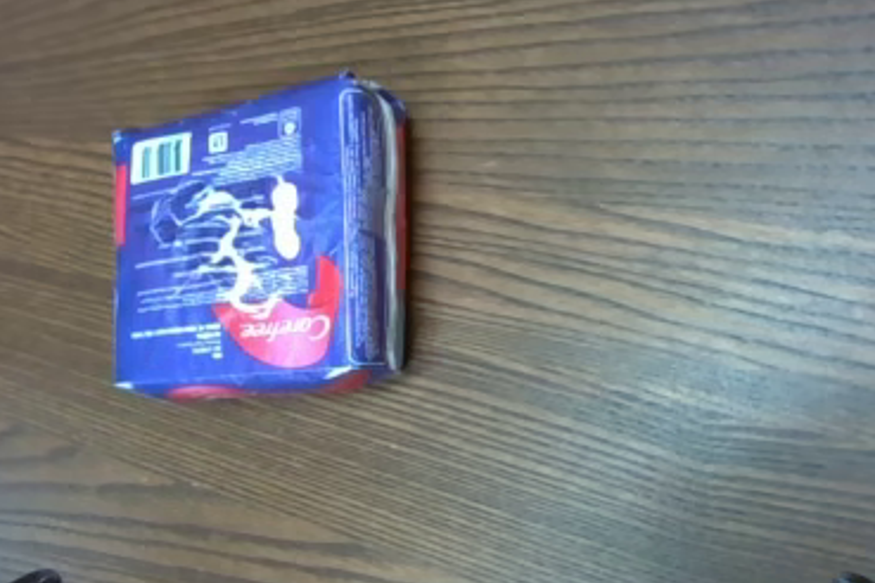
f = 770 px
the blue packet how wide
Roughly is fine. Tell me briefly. Around 13 cm across.
